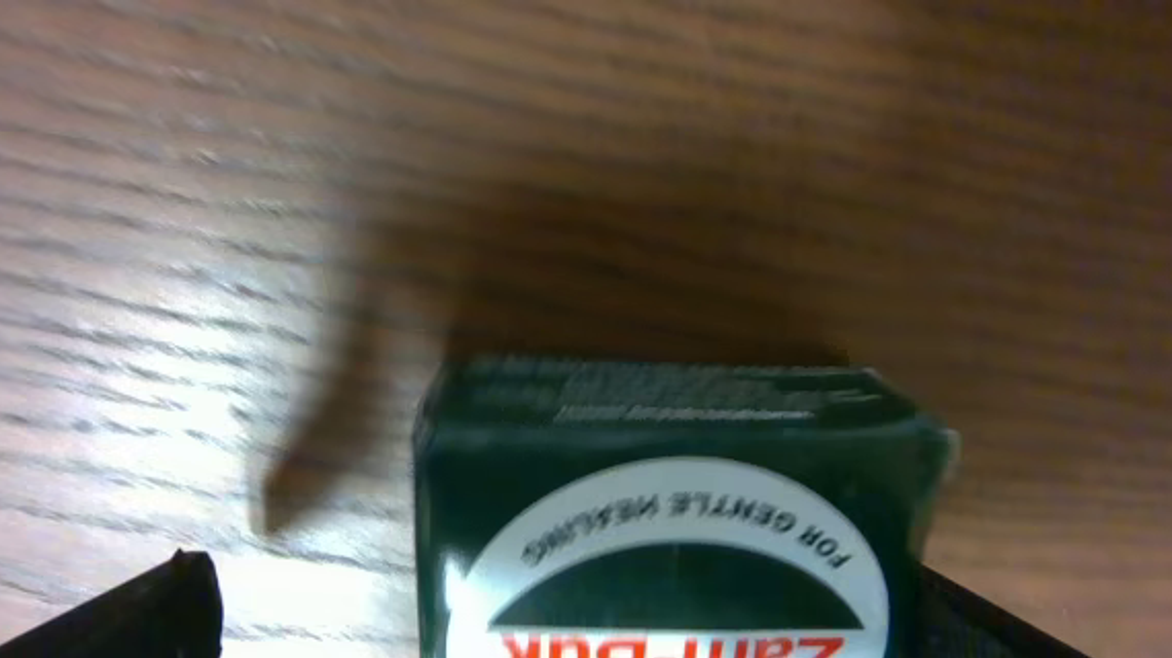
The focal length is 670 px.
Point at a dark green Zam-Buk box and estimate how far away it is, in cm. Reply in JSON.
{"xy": [673, 510], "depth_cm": 7.6}
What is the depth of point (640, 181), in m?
0.09
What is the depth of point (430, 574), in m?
0.08
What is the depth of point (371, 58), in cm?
8.6
